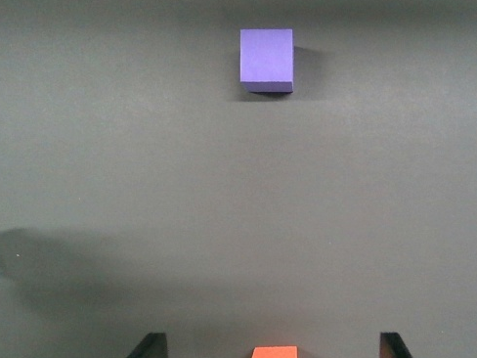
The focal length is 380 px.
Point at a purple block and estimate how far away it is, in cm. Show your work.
Location: (265, 48)
Edge pixels: (240, 61), (292, 61)
Size in the image = 292 - 240 = 52 px
True size ≈ 6.1 cm
Depth = focal length × true size / size in the image = 380 × 6.1 / 52 = 44.6 cm
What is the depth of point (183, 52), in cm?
50.0
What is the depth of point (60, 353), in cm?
55.4
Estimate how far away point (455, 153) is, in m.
0.503
